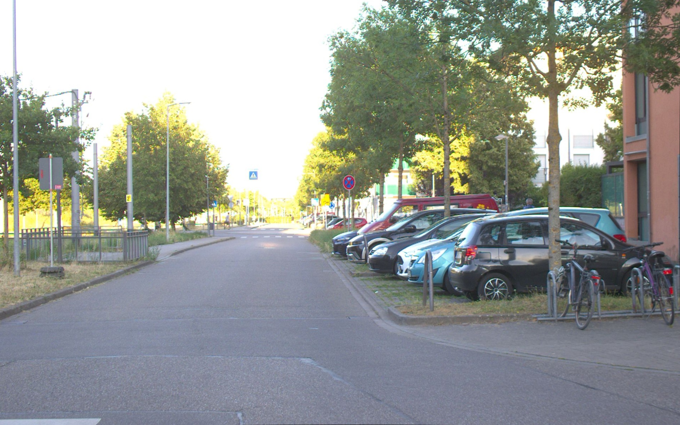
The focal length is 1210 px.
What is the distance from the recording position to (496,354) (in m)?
14.3

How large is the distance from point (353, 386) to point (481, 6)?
8.87m

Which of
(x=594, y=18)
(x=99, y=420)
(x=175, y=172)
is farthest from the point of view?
(x=175, y=172)

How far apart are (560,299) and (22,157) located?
1762 cm

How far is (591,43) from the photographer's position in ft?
54.9

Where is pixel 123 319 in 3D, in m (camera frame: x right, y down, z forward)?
(-3.34, 1.73, 18.87)

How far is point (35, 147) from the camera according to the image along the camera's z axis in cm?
3239

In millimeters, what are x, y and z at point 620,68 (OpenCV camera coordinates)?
(4055, -1997, 17403)

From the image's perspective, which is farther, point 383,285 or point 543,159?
point 543,159

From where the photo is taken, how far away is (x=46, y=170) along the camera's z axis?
30487mm

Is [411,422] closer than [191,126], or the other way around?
[411,422]

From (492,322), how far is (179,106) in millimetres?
62319

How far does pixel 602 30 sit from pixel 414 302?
6910 mm

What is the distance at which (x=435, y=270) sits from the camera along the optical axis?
22.7 m

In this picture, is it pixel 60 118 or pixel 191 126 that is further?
pixel 191 126

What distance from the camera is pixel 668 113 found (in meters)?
31.2

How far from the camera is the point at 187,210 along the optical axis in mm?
78758

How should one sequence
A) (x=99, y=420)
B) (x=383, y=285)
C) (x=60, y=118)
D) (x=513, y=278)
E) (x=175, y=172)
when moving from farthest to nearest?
(x=175, y=172) → (x=60, y=118) → (x=383, y=285) → (x=513, y=278) → (x=99, y=420)

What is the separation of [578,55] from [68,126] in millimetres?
18149

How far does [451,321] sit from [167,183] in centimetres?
6017

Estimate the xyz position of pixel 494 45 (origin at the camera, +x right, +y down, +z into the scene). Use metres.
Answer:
(2.24, -2.31, 17.34)

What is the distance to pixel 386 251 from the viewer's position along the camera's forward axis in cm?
2820

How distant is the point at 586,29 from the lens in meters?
18.7
